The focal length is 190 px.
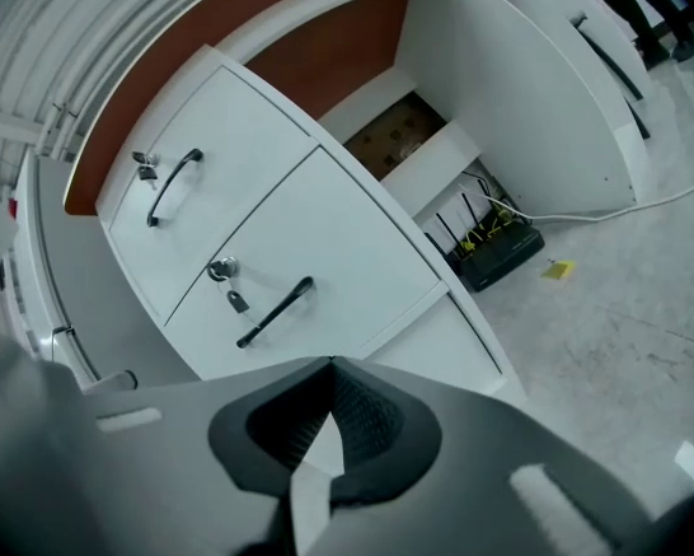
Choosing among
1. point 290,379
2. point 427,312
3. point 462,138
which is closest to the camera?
point 290,379

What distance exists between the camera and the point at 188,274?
18.5 cm

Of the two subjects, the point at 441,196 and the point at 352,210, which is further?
the point at 441,196

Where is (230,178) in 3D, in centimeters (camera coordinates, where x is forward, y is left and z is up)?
(16.4, 12.1, 10.3)

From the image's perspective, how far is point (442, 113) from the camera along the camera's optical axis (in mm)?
499

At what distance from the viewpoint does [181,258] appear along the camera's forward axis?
18.1 centimetres

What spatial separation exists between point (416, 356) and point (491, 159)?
0.70 metres

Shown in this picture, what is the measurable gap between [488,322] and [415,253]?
0.40 meters

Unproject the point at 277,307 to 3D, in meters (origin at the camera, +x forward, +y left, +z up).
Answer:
(0.172, 0.065, -0.028)

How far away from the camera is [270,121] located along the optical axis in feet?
0.50

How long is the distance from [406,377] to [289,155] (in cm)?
20.0

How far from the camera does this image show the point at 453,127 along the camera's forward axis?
0.50m

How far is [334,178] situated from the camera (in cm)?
16.5

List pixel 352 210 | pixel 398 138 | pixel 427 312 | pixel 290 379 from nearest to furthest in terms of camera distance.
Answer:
pixel 290 379, pixel 352 210, pixel 427 312, pixel 398 138

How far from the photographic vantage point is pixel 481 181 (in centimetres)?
55.1

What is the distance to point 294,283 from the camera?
0.608 ft

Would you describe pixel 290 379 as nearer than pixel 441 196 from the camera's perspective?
Yes

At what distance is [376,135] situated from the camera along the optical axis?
2.088 ft

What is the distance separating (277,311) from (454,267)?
2.247ft

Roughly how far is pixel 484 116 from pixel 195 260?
756 mm

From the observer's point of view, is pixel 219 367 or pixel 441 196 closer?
pixel 219 367

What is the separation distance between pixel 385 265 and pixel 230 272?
15.5 centimetres

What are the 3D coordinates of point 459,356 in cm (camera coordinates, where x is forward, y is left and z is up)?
(20.9, -13.6, -9.6)
